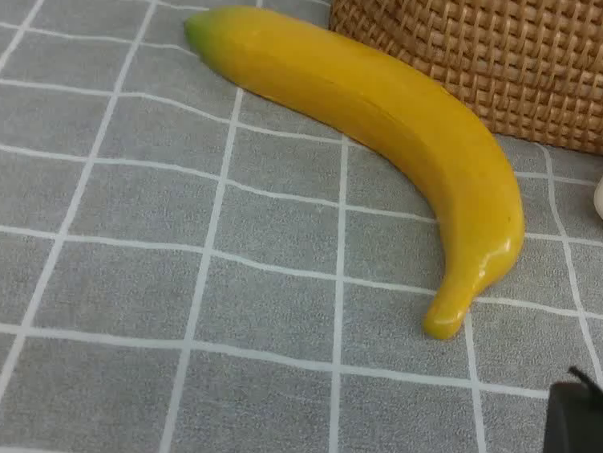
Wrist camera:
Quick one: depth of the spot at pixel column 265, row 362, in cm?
About 23.8 centimetres.
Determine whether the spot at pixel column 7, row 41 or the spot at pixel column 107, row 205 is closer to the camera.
The spot at pixel column 107, row 205 is closer to the camera.
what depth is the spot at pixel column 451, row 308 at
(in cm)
Depth: 25.0 centimetres.
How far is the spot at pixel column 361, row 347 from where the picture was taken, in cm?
Maybe 24.9 centimetres.
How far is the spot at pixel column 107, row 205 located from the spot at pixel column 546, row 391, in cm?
Approximately 17.3 centimetres.
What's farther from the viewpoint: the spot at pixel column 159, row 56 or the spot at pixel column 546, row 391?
The spot at pixel column 159, row 56 lies farther out.
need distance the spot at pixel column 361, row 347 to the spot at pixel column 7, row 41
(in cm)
Roughly 21.1 centimetres in a straight line.
